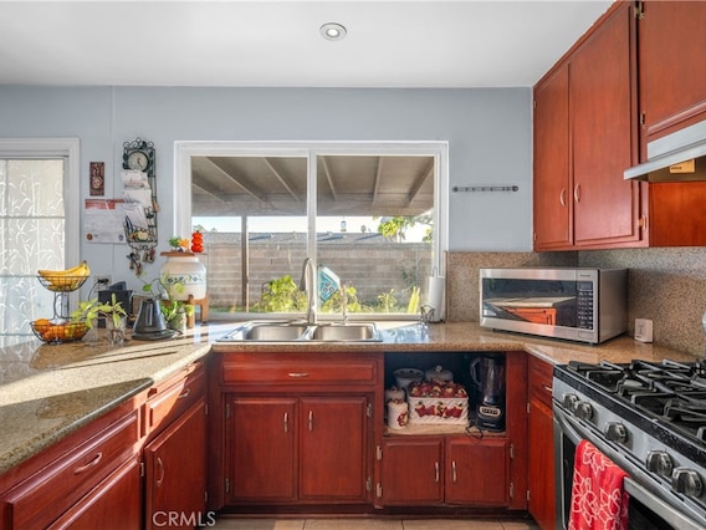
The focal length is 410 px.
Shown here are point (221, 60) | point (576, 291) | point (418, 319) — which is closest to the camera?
point (576, 291)

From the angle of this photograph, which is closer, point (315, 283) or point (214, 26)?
point (214, 26)

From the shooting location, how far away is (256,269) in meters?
2.63

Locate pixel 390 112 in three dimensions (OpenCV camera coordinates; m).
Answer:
(0.24, -0.94, 2.49)

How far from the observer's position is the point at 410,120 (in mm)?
2496

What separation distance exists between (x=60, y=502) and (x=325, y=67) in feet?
6.97

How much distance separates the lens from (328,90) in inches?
98.1

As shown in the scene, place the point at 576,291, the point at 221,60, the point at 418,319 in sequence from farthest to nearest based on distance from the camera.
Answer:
the point at 418,319 > the point at 221,60 > the point at 576,291

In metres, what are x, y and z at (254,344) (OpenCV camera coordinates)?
(-0.45, 0.36, 1.86)

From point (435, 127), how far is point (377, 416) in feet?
5.63

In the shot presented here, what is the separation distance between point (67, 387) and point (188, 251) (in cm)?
119

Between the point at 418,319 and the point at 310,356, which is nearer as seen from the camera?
the point at 310,356

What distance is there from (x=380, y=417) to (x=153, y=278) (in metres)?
1.61

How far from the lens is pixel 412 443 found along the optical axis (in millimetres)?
1891

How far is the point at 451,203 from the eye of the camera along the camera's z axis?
2511 millimetres

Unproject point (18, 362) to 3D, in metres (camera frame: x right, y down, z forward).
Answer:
(-1.24, 0.36, 1.53)

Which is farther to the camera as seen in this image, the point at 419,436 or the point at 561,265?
the point at 561,265

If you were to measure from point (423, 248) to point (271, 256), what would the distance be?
0.98m

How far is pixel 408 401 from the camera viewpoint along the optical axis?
2.00 m

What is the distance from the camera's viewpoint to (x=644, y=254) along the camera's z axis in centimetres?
189

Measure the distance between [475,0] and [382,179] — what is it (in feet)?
3.81

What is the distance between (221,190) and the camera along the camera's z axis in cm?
262

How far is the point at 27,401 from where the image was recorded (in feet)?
3.69
